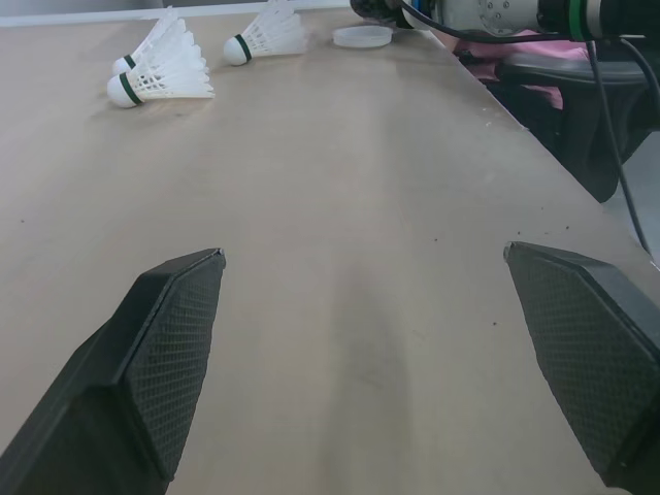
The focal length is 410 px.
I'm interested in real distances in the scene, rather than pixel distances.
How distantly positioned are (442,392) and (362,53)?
16.51 inches

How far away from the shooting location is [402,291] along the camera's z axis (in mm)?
175

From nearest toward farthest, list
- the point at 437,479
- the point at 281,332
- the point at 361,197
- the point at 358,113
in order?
the point at 437,479
the point at 281,332
the point at 361,197
the point at 358,113

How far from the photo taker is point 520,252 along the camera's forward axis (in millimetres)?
94

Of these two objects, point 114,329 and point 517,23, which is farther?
point 517,23

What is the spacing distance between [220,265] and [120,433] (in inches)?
1.77

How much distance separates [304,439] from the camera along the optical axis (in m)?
0.127

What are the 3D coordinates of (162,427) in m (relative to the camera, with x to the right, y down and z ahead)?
(-0.027, 0.029, 0.065)

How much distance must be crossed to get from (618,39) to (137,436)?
387mm

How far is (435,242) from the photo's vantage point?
0.200 metres

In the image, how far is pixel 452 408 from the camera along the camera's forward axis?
13.2 cm

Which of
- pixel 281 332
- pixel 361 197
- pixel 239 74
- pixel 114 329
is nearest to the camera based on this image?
pixel 114 329

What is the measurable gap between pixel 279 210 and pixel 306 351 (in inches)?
3.89

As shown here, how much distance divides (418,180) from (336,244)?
0.256 ft

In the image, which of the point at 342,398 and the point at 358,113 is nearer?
the point at 342,398

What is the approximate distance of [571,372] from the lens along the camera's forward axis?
7.4 cm

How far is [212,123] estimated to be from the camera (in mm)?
329

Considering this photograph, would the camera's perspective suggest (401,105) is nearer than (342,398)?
No

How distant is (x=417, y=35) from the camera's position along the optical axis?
19.96 inches

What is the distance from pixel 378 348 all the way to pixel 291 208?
10.6 centimetres

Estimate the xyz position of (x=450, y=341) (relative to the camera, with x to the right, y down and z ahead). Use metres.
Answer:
(0.045, 0.036, 0.153)

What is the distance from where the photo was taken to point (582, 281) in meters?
0.071

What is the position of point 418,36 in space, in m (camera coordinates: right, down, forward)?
(0.109, -0.264, 0.503)
